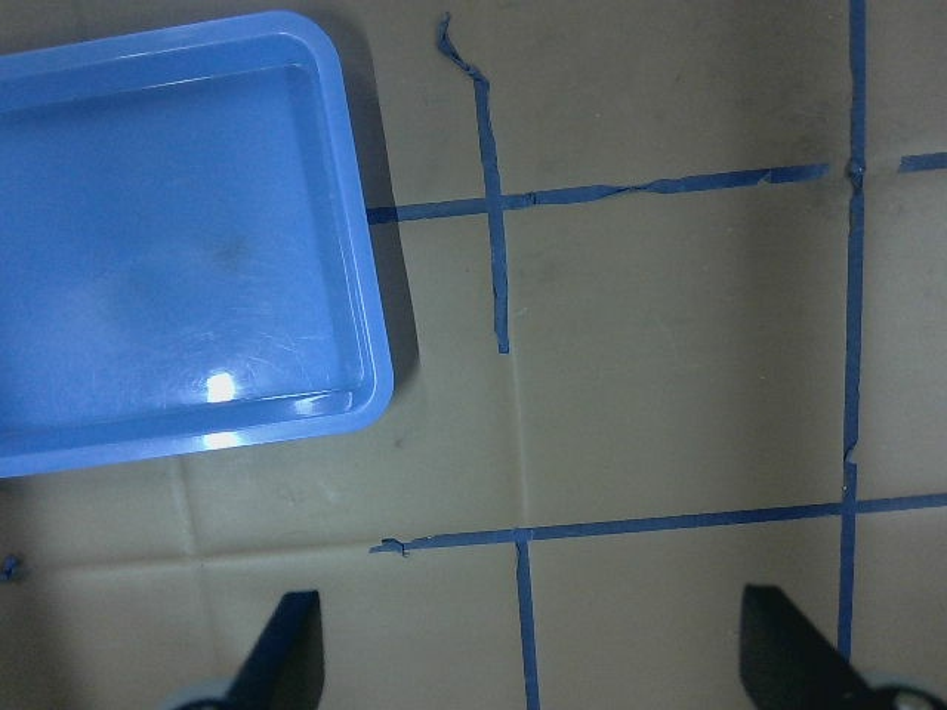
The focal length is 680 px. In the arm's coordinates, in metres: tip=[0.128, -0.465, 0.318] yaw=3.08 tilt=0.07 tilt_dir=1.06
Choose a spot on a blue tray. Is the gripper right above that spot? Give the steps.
Blue tray: pixel (193, 306)
Where the gripper would land: (508, 368)
Error right in the picture ~ -0.217 m
Error up in the picture ~ 0.046 m
Picture right, in the arm's axes = (cos(yaw), sin(yaw)) = (cos(3.08), sin(3.08)) = (-0.998, 0.062)
Picture up, in the arm's axes = (-sin(yaw), cos(yaw)) = (-0.062, -0.998)
Move = error right * picture right + error up * picture up = -0.217 * (-0.998, 0.062) + 0.046 * (-0.062, -0.998) = (0.214, -0.059) m
Goal = tip + move = (0.128, -0.465) + (0.214, -0.059) = (0.342, -0.524) m
Length of the move = sqrt(0.214**2 + (-0.059)**2) = 0.222 m
Lined up (within 0.02 m)? 0.222 >= 0.02, so no
